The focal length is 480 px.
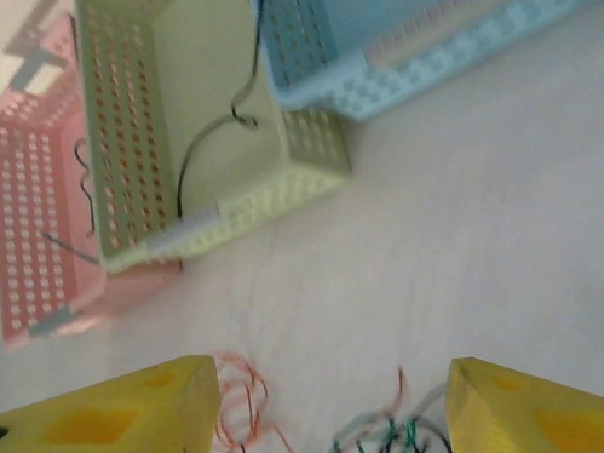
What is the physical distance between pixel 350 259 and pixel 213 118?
0.196 metres

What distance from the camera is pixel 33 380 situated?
0.641 m

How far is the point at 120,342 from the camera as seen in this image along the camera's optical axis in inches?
20.31

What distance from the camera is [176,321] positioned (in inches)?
18.04

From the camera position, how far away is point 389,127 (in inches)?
12.73

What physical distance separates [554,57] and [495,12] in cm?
5.7

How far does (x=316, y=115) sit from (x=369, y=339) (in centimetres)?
15.5

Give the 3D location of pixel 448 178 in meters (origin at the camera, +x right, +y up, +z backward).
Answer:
(0.092, 0.030, -0.294)

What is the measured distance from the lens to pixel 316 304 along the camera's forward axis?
354 mm

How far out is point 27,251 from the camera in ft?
1.806

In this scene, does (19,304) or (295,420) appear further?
(19,304)

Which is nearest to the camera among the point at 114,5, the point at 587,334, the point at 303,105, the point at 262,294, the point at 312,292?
the point at 587,334

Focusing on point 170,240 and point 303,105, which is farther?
point 170,240

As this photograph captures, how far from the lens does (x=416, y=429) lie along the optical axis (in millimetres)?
297

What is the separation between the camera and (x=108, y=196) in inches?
16.15

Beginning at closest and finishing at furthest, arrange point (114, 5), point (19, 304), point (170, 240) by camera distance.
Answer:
1. point (170, 240)
2. point (114, 5)
3. point (19, 304)

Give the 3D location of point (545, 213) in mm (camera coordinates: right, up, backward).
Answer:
(135, 7, -256)

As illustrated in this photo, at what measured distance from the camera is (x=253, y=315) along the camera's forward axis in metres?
0.394

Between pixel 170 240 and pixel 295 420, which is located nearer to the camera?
pixel 170 240

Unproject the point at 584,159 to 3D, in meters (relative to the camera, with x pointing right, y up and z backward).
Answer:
(0.151, 0.036, -0.245)

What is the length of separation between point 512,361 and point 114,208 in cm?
32.8

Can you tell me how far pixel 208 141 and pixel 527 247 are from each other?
0.292 m

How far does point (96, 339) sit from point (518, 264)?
18.32 inches
